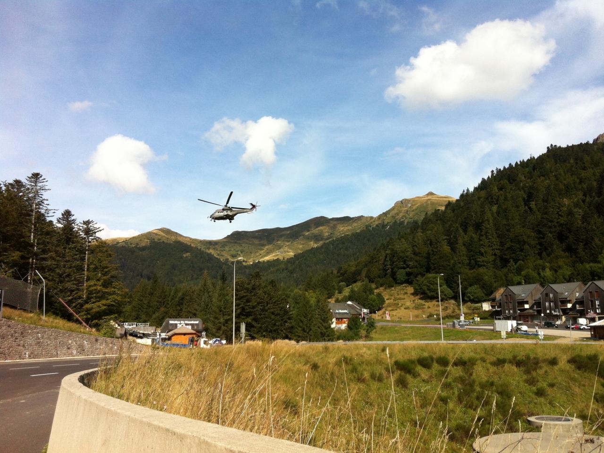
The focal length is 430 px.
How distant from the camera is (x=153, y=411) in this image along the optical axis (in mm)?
3504

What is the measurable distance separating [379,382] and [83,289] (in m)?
39.1

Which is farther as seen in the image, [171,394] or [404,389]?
[404,389]

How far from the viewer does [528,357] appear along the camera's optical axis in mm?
22506

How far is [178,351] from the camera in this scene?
9696mm

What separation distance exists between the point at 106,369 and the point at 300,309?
6760 centimetres

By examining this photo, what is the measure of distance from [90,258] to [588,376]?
166 feet

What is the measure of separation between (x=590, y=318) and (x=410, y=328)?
1383 inches

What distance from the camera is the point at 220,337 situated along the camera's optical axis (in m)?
65.7

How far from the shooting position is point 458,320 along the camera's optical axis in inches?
3092

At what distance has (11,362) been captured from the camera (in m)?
21.8

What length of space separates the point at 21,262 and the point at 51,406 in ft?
129

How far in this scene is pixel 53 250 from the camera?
46608mm

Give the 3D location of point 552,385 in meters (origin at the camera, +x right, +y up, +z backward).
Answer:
(11.61, -7.36, -20.13)

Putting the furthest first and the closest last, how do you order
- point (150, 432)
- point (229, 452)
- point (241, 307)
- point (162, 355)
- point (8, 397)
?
point (241, 307) → point (8, 397) → point (162, 355) → point (150, 432) → point (229, 452)

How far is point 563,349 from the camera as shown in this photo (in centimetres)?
2355

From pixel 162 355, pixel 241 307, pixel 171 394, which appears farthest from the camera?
pixel 241 307

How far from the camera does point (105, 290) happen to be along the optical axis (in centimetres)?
5095

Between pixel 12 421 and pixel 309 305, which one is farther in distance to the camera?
pixel 309 305

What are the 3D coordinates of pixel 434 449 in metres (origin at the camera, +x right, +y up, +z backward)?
(1.06, -1.79, -3.48)

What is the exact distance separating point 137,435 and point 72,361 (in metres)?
23.7

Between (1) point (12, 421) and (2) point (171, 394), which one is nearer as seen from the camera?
(2) point (171, 394)

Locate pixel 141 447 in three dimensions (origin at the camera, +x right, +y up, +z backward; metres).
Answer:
(-1.17, -1.60, -3.15)
